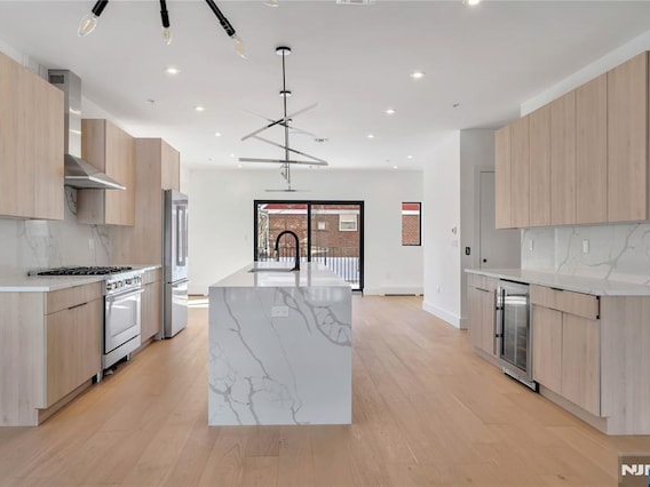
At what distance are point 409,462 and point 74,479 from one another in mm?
1756

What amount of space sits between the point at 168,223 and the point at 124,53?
90.6 inches

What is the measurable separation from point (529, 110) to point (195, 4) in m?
3.74

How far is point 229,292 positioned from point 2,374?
1.58 metres

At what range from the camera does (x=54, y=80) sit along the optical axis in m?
4.05

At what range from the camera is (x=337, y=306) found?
2.95 m

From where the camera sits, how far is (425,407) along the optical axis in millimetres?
3226

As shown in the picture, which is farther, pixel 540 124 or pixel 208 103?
pixel 208 103

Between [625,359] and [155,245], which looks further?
[155,245]

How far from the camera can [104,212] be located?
15.1 ft

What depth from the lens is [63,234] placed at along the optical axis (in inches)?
174

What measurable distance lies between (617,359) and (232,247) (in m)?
7.74

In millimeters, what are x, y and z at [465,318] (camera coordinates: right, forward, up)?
(1945, 6074, -1040)

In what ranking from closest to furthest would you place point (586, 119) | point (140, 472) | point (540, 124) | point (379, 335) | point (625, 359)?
point (140, 472) → point (625, 359) → point (586, 119) → point (540, 124) → point (379, 335)

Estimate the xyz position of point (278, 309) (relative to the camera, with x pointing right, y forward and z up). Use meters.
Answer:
(-0.31, 2.94, -0.44)

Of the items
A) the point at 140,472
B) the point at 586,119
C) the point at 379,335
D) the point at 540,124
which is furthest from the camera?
the point at 379,335

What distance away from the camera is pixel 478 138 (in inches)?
245

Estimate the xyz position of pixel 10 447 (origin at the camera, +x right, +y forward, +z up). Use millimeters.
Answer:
(-1860, 2592, -1210)

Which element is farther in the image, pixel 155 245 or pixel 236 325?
pixel 155 245

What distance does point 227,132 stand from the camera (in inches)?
245

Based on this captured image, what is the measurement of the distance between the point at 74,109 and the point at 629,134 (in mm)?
4595

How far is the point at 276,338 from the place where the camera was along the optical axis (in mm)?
2939

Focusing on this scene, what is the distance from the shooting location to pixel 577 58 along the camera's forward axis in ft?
12.3
